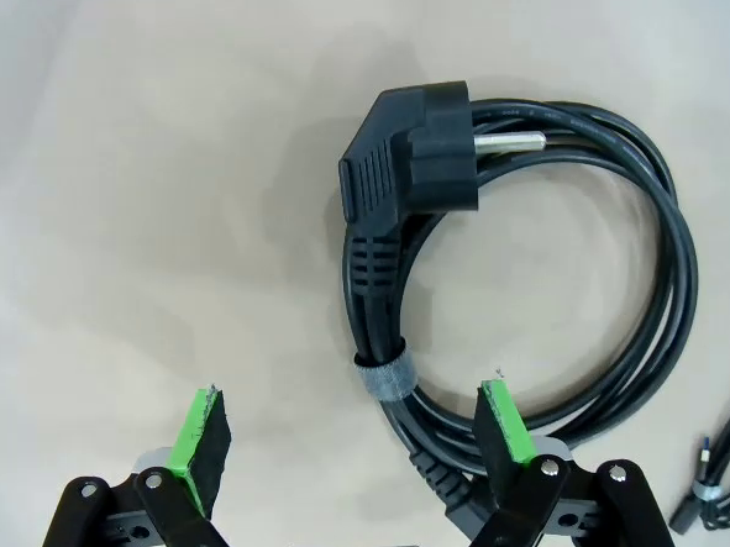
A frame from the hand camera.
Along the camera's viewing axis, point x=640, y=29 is 0.14 m out.
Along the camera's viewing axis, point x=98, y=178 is 0.13 m out.
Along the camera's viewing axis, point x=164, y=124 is 0.13 m out.
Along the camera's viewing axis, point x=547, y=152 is 0.14 m out.
